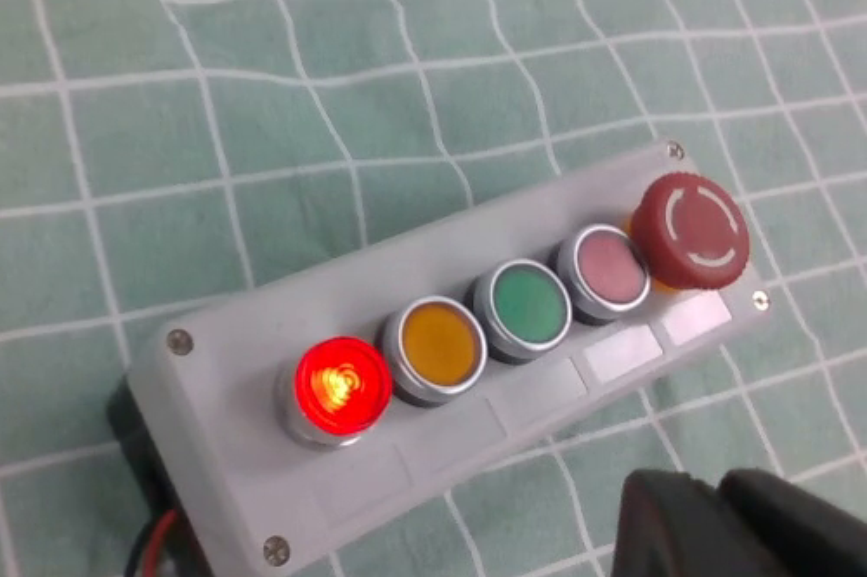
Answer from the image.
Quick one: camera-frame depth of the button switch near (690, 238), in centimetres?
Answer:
about 31.1 centimetres
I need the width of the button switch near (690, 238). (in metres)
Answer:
about 0.036 metres
